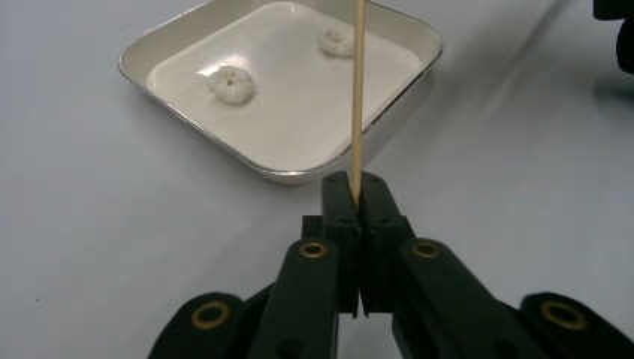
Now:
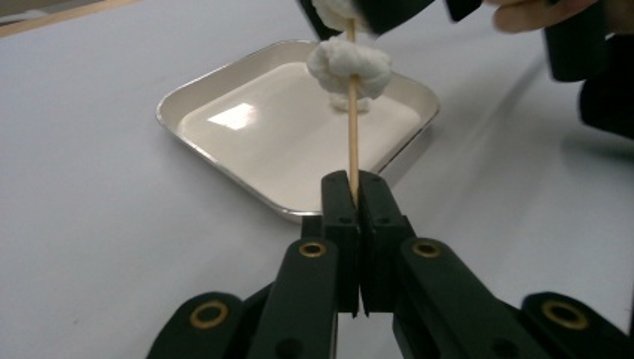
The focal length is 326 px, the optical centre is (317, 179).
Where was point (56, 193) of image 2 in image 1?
[11, 160]
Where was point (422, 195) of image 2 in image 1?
[423, 149]
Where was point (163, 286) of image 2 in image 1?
[136, 259]
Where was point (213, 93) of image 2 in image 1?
[186, 40]
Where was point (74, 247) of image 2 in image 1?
[34, 220]
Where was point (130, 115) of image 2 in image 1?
[94, 69]
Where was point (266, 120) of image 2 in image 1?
[248, 69]
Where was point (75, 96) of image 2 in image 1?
[28, 48]
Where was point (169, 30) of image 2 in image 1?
out of view
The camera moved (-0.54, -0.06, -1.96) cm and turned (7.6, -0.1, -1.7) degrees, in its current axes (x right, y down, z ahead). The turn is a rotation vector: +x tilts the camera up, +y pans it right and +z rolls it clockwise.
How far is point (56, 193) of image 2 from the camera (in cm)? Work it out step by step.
Match in image 1: (11, 160)
Lens distortion: small
With the camera's turn undone = (11, 160) rotated by (-7.6, 0.1, 1.7) degrees = (12, 194)
Parallax in x = 12 - 56 = -44 px
Pixels from centre = 12 - 317 = -305 px
Depth = (focal length * move right - pixels from centre * move ahead) / parallax = (326 * (-0.54) - (-305) * (-1.96)) / (-44) = (-176.04 - 597.8) / (-44) = -773.84 / (-44) = 17.6 cm
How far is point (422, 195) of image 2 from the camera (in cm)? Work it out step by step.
Match in image 1: (423, 149)
Lens distortion: small
With the camera's turn undone = (423, 149) rotated by (-7.6, 0.1, 1.7) degrees = (424, 195)
Parallax in x = 424 - 422 = 2 px, too small to triangulate
Depth ≈ 18.9 cm
